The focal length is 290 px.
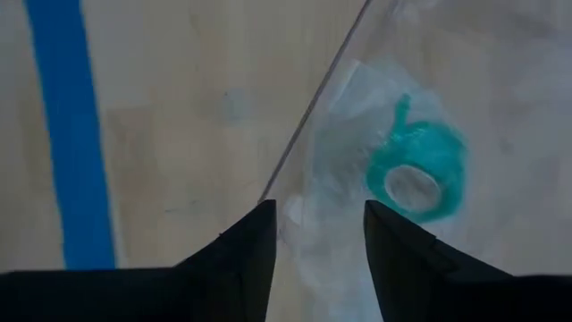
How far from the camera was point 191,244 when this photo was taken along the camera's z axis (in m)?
0.251

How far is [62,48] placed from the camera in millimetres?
257

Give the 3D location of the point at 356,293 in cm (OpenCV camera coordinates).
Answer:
(5.6, 10.8, 23.6)

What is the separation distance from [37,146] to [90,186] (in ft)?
0.216

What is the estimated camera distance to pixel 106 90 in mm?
254

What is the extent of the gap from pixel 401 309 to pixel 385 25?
212 mm

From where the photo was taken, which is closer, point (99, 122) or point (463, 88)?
point (463, 88)

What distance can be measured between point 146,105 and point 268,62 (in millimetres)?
113

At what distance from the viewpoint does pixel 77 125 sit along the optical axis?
0.259m

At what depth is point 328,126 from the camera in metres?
0.232

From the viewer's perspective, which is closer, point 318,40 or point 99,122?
point 318,40

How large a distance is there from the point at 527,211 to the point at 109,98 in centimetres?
35.6

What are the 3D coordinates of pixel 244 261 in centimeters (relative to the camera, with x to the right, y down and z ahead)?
(-1.0, 2.2, 6.3)

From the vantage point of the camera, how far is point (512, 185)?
0.712 feet

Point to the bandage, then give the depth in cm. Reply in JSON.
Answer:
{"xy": [417, 170], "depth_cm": 22.1}

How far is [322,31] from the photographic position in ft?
0.749

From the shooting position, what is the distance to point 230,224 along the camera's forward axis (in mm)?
246
